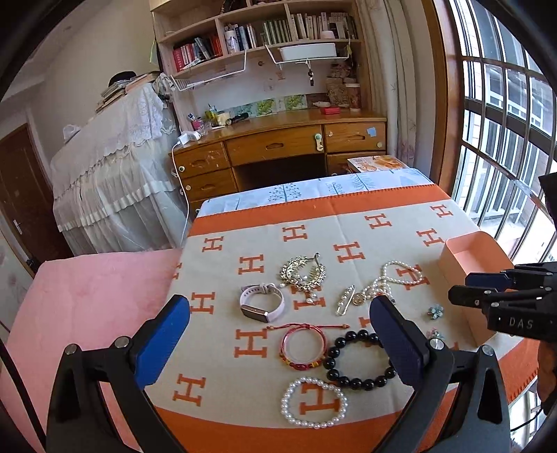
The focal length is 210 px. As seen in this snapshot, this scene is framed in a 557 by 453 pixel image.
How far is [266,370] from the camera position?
9.22 inches

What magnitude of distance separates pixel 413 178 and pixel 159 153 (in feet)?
4.213

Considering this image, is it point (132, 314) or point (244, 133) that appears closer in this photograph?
point (132, 314)

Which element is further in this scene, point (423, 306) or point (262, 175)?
point (262, 175)

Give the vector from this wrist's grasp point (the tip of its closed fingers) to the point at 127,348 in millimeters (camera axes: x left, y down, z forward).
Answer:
(57, 8, -72)

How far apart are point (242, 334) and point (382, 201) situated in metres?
0.400

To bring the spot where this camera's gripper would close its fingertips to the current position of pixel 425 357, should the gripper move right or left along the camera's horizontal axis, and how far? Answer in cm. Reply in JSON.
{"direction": "right", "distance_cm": 5.5}

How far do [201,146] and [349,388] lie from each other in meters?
1.147

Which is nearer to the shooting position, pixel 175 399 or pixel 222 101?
pixel 175 399

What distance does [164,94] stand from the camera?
0.958 metres

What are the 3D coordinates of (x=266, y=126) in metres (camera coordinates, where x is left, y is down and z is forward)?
(0.052, -0.548, 0.972)

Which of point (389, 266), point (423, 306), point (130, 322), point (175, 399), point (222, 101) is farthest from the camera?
point (222, 101)

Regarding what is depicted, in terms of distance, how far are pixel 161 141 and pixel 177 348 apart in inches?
48.72

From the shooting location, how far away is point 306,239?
0.403m

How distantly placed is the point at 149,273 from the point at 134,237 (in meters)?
0.907

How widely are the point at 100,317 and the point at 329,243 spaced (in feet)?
2.390

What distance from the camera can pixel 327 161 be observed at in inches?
40.94

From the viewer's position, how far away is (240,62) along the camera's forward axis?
3.425 ft

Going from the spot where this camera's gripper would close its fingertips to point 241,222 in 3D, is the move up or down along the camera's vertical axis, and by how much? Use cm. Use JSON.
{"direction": "up", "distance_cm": 6.7}

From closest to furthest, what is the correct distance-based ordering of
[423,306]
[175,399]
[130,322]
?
[175,399] → [423,306] → [130,322]

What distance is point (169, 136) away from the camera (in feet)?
3.701

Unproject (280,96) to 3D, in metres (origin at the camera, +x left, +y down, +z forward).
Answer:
(-0.024, -0.979, 1.274)

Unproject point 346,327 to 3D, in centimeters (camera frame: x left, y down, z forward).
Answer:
(-9.2, 12.0, 25.6)

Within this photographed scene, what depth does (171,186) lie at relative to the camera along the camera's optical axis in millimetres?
1186

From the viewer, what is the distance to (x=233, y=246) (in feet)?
1.402

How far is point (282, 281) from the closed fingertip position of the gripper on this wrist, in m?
0.213

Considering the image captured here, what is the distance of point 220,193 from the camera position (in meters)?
1.188
